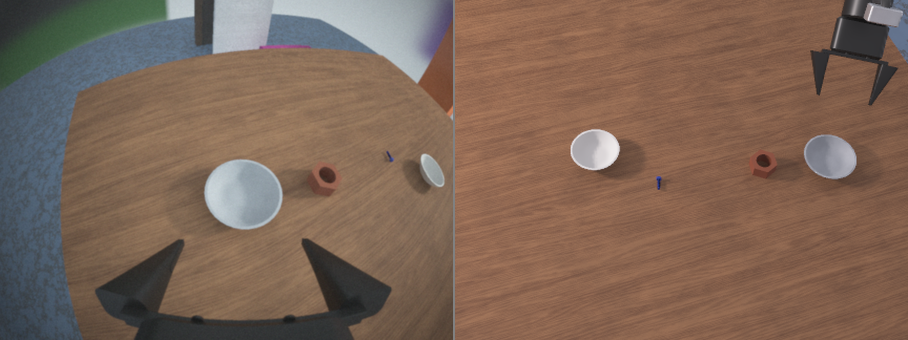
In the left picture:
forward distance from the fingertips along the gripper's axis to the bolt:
7.0 inches.
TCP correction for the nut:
4.6 inches to the right / 0.5 inches up.
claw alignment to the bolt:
10.5 inches to the right / 1.3 inches up.
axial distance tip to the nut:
5.2 inches.
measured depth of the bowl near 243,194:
9.3 inches.
